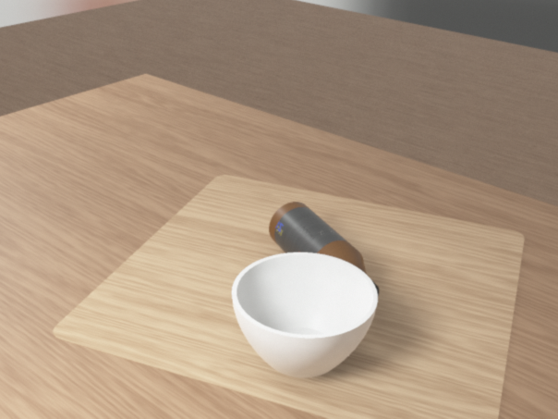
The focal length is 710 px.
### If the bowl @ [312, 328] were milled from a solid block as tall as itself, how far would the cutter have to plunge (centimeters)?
6.9

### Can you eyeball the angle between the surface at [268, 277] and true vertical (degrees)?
14

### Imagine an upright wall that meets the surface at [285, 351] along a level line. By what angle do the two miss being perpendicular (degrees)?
75

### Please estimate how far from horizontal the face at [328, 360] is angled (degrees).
66

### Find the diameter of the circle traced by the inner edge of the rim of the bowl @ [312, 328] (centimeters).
12.7

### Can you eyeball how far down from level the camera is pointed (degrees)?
29

